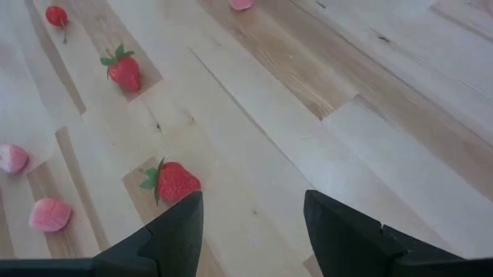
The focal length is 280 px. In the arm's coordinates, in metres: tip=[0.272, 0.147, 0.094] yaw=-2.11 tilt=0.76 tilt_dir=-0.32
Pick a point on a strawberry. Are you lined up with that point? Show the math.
Strawberry: at (176, 182)
Where the gripper would land if lowered straight down: (273, 231)
Offset right in the image ≈ -0.075 m
Offset up in the image ≈ 0.037 m
Image right, in the arm's axes = (cos(yaw), sin(yaw)) = (cos(-2.11), sin(-2.11)) = (-0.513, -0.858)
Image up, in the arm's axes = (-sin(yaw), cos(yaw)) = (0.858, -0.513)
Move = offset right · image right + offset up · image up = -0.075 · (-0.513, -0.858) + 0.037 · (0.858, -0.513) = (0.070, 0.045) m
New position = tip + move = (0.272, 0.147) + (0.070, 0.045) = (0.342, 0.192) m
Length of the move = √(0.070² + 0.045²) = 0.083 m
Lined up (within 0.02 m)? 0.083 ≥ 0.02, so no
